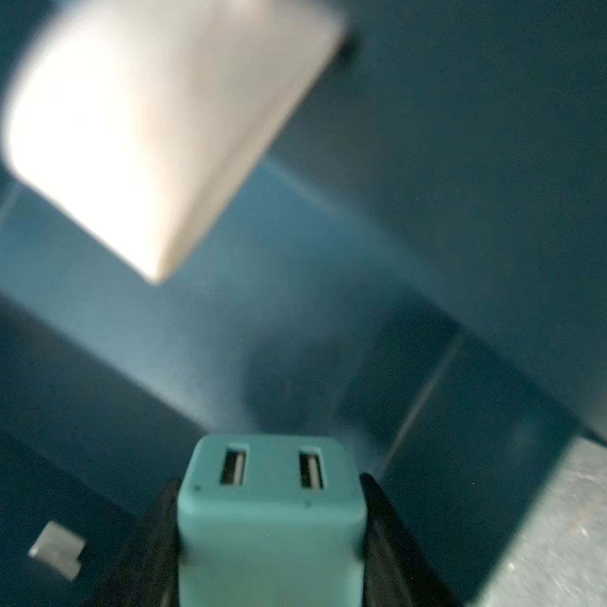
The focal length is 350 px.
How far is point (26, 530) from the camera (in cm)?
11.4
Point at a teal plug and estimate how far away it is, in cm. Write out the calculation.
Pixel: (272, 511)
Opposite edges: (178, 521), (366, 521)
Span in the image = 366 - 178 = 188 px
Real span: about 3.9 cm
Depth = focal length * real span / span in the image = 350 * 3.9 / 188 = 7.3 cm
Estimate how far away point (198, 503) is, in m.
0.073
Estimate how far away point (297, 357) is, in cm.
13.8
